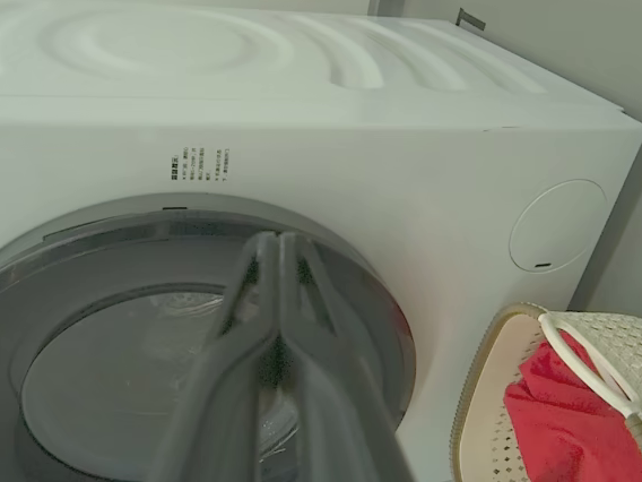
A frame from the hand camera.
**Question:** From the camera's viewpoint, is the point at (575, 425) closer in than the point at (170, 208)? Yes or no?
**Answer:** No.

**Question:** By what amount is the point at (461, 252) deeper than the point at (173, 178)? Answer in a sentence.
**Answer:** The front-to-back separation from the point at (173, 178) back to the point at (461, 252) is 0.113m.

**Question:** Is the gap between the camera and the point at (98, 92) smaller than 0.17m? Yes or no?
**Answer:** No.

**Question:** Straight-line distance, the point at (461, 252) to the point at (170, 208)? Answer in a sentence.
**Answer:** The real-world distance between the point at (461, 252) and the point at (170, 208) is approximately 0.267m.

**Question:** Which one is more in the foreground, the point at (508, 358) or the point at (435, 134)? Answer in a sentence.
**Answer:** When the point at (508, 358) and the point at (435, 134) are compared by distance to the camera, the closer is the point at (435, 134).

**Question:** Next, the distance between the point at (173, 178) and the point at (575, 425). Answer in a sentence.
**Answer:** Measured in 3D, the distance from the point at (173, 178) to the point at (575, 425) is 0.371m.

**Question:** distance from the point at (98, 92) to the point at (508, 358)? Answer in a sentence.
**Answer:** The point at (98, 92) and the point at (508, 358) are 0.450m apart.

